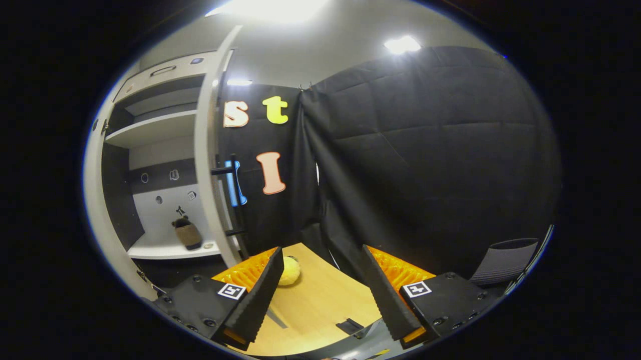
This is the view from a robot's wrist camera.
<question>If you stretched a string from point column 334, row 188 straight to point column 440, row 113, how long would it be? Roughly is fine.</question>
<answer>approximately 79 centimeters</answer>
<question>What's the camera depth reading for point column 445, row 246? Roughly is fine.</question>
<answer>approximately 54 centimeters</answer>
<question>Tell me how far into the scene point column 269, row 146 sits, measured from the camera. Roughly is fine.</question>
<answer>approximately 104 centimeters</answer>
<question>Distance, point column 270, row 239 to point column 445, row 246? Roughly is fine.</question>
<answer>approximately 107 centimeters</answer>
<question>What distance is point column 346, row 283 from the camera at? Roughly is fine.</question>
<answer>approximately 54 centimeters</answer>
<question>What's the camera's distance to point column 440, row 113? Roughly is fine.</question>
<answer>approximately 51 centimeters</answer>
<question>Which lies at the greater depth: point column 312, row 149 or point column 270, row 239?</question>
<answer>point column 312, row 149</answer>
<question>Depth of point column 334, row 188 from the viewer? Roughly is fine.</question>
<answer>approximately 103 centimeters</answer>
